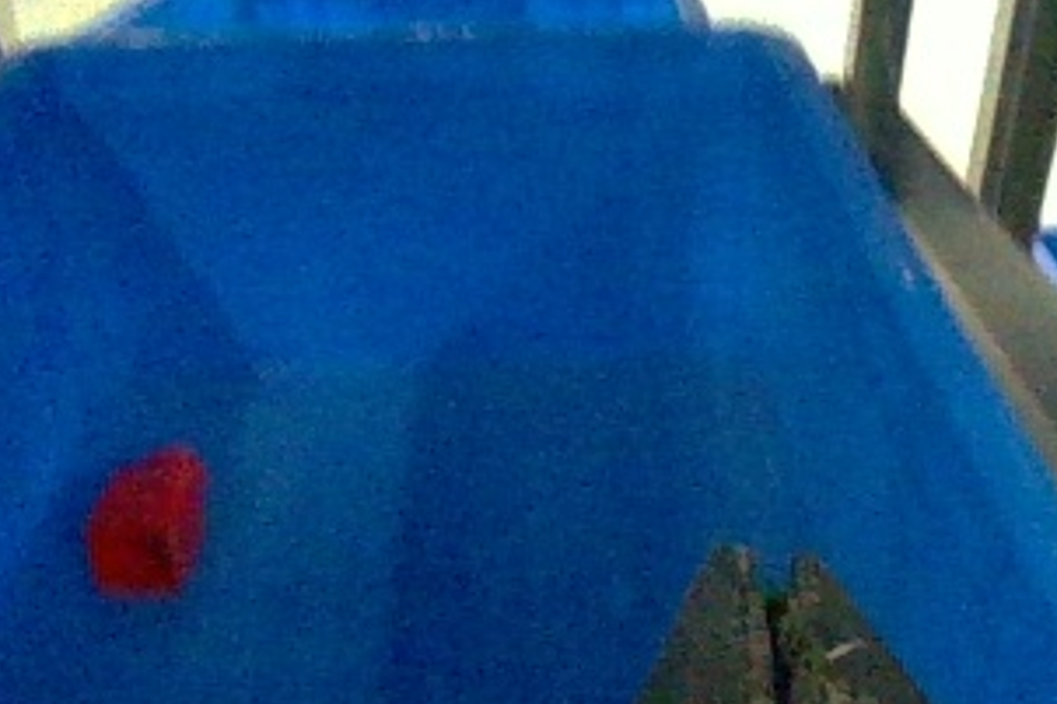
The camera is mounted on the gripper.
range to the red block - 51.4 centimetres
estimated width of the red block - 4.3 centimetres
